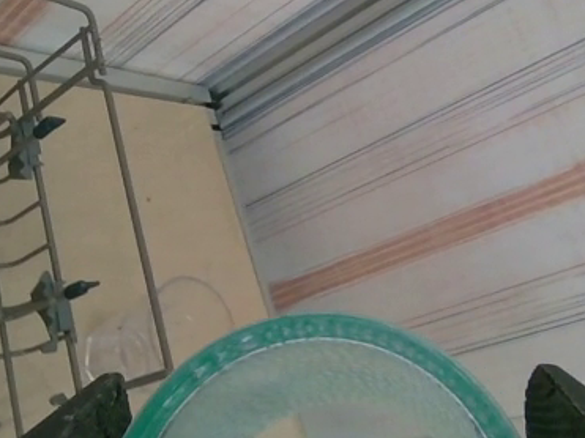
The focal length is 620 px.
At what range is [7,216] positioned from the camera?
47.0 centimetres

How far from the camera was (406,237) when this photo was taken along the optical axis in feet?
2.15

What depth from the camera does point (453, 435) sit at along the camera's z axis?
0.284ft

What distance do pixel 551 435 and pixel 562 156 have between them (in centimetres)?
53.6

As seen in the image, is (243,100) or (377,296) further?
(243,100)

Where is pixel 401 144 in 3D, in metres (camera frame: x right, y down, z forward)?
(0.117, -0.081, 0.653)

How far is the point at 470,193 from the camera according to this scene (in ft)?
2.02

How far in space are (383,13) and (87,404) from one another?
622mm

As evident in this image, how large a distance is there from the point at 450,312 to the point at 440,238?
7.7cm

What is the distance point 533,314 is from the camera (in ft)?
1.93

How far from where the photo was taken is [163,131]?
639 millimetres

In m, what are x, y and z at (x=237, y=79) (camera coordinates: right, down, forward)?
(-0.066, -0.169, 0.737)

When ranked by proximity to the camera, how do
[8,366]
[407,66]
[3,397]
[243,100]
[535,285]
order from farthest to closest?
1. [243,100]
2. [407,66]
3. [535,285]
4. [3,397]
5. [8,366]

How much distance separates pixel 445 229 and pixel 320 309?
0.18 m

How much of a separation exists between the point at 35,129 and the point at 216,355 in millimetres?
330

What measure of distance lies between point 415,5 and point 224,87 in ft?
0.82

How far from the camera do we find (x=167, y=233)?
59.4 centimetres

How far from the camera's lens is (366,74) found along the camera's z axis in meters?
0.67

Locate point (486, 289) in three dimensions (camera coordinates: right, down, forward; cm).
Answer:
(19.4, 7.0, 61.1)

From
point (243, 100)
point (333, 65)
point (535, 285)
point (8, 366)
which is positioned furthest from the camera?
point (243, 100)

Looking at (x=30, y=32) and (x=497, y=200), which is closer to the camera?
(x=30, y=32)

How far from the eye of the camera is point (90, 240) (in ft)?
1.71

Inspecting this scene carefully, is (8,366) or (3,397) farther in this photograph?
(3,397)
